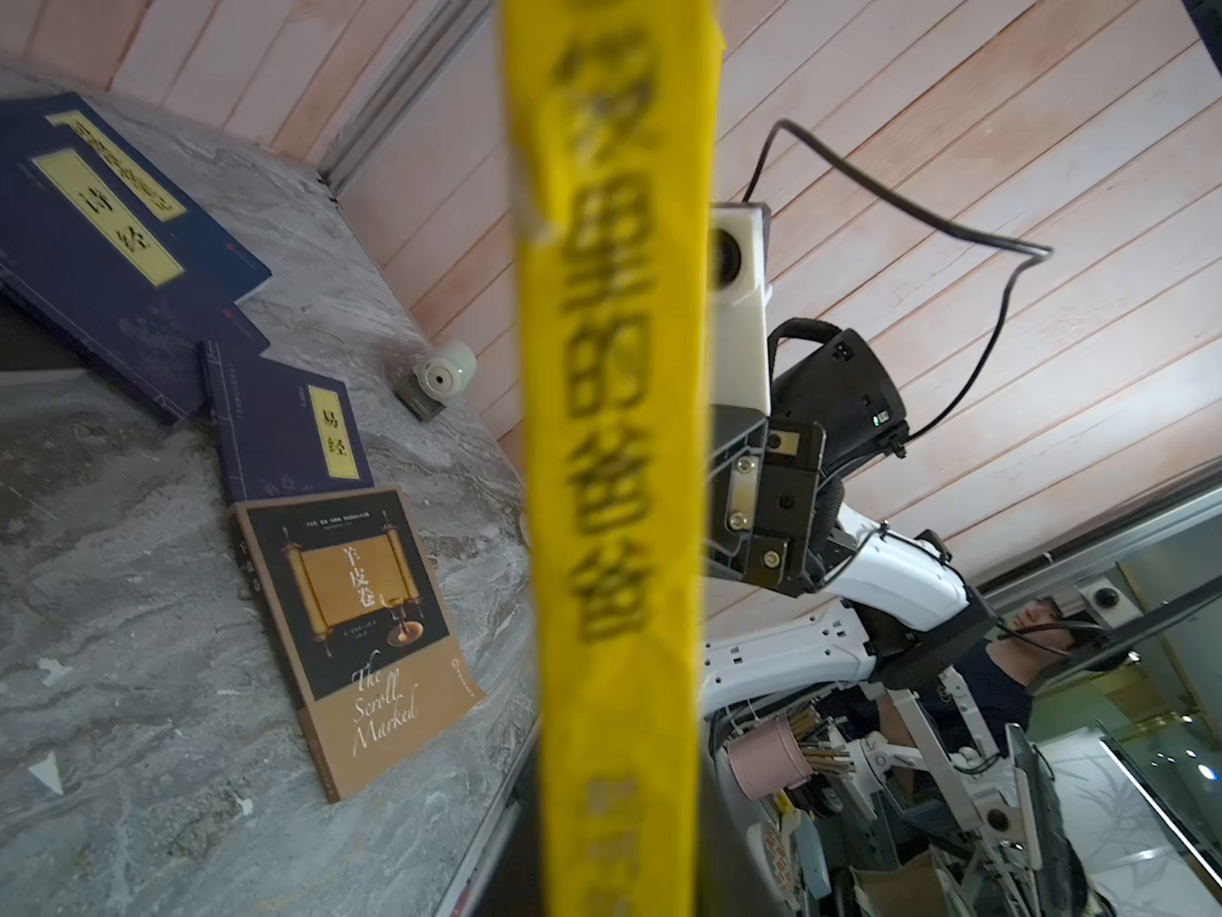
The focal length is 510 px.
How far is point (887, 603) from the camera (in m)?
0.419
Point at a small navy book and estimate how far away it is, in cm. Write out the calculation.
Position in the image: (282, 412)
Opposite edges: (217, 426), (348, 402)
Size in the image = sqrt((348 - 217)**2 + (426 - 402)**2) = 133 px
Physical size ~ 12.3 cm
Distance = focal length * physical size / size in the image = 510 * 12.3 / 133 = 47.2 cm
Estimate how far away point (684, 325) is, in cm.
4.8
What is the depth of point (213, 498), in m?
0.377
